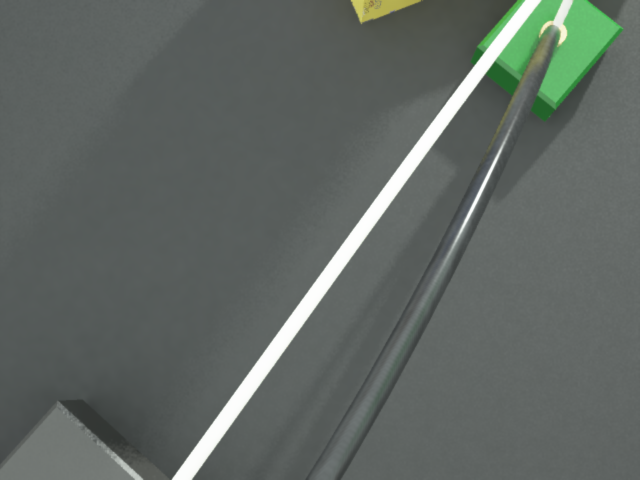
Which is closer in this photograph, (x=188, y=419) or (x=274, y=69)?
(x=188, y=419)

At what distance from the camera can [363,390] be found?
0.891 feet

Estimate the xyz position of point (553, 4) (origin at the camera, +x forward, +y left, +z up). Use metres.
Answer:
(0.458, -0.121, 0.122)

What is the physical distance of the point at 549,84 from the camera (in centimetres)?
45.1

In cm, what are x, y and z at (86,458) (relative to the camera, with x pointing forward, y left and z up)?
(40.0, 10.5, -9.9)

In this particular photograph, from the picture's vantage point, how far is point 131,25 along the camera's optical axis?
48.4 centimetres

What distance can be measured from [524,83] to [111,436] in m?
0.251

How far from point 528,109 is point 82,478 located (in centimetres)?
25.2

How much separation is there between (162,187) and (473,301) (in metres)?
0.174

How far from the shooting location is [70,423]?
0.403 meters

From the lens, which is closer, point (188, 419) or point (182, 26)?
point (188, 419)

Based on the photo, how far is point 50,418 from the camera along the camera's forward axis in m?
0.403

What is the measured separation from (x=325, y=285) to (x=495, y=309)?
19.7cm

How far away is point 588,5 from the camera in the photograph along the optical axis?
1.503 ft

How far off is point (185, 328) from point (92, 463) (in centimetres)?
8.6

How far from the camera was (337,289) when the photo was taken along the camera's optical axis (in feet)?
1.509

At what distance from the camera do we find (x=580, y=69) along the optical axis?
45.3 centimetres

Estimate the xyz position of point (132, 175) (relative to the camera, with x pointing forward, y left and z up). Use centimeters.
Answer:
(47.0, 9.9, 3.4)

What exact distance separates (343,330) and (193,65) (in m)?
0.164

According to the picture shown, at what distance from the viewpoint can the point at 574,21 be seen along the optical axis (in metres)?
0.457
